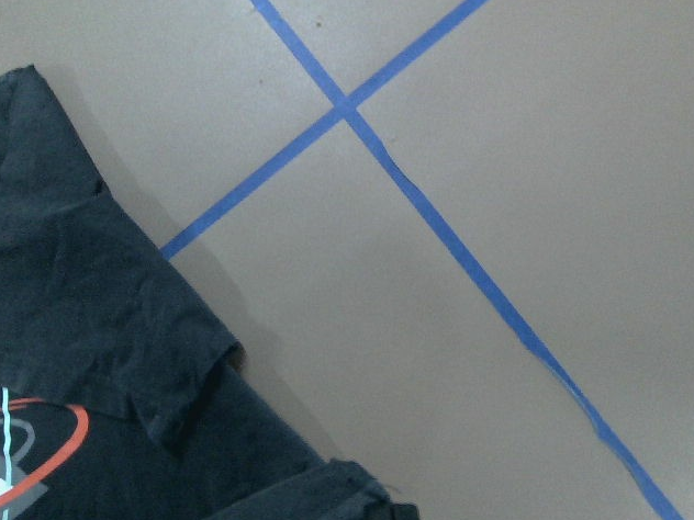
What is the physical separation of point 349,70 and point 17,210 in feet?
0.809

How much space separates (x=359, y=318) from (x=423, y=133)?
0.128 m

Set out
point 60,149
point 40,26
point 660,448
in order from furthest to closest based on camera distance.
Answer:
point 40,26
point 60,149
point 660,448

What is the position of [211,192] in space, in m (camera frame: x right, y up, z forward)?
(-0.093, 0.046, 0.347)

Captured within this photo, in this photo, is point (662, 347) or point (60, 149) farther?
point (60, 149)

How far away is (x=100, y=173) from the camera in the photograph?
1.171ft

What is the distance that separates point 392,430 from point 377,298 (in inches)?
3.25

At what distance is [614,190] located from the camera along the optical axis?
31.4 centimetres

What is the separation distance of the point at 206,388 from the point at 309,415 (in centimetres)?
6.6

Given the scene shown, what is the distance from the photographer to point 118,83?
0.364m

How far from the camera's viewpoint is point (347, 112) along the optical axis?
13.37 inches

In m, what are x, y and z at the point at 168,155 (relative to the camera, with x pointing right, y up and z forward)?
(-0.124, 0.073, 0.353)

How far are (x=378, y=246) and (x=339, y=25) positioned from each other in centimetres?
15.4

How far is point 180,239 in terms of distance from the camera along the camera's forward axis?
0.344 metres

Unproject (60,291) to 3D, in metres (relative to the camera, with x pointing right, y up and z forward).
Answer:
(-0.186, -0.020, 0.330)

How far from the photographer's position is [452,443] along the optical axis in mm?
312

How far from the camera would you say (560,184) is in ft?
1.043

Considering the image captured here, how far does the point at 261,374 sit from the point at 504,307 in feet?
0.525

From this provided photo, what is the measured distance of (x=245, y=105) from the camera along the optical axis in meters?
0.350

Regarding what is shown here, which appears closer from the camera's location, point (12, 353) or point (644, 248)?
point (644, 248)

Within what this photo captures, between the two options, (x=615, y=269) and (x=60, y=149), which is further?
(x=60, y=149)

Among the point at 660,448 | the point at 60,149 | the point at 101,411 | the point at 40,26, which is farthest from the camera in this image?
the point at 40,26

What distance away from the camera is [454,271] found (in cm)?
32.1
